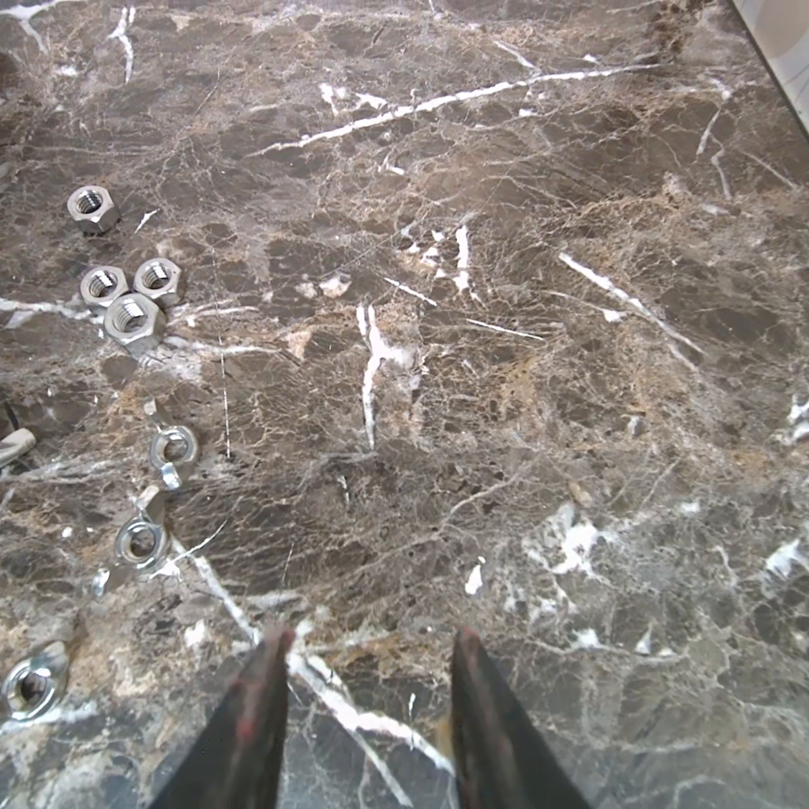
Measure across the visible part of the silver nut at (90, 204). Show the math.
Physical size ≈ 2.7 cm
Edge pixels: (79, 188), (107, 231)
Apparent size = √((107 − 79)² + (231 − 188)²) = 51 px
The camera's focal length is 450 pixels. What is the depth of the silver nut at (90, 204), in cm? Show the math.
Depth = focal length × physical size / apparent size = 450 × 2.7 / 51 = 23.8 cm
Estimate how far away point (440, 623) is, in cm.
18.2
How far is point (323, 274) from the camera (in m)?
0.239
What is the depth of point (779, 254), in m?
0.252
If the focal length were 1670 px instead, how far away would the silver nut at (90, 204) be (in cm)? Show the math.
Depth = focal length × physical size / apparent size = 1670 × 2.7 / 51 = 88.4 cm
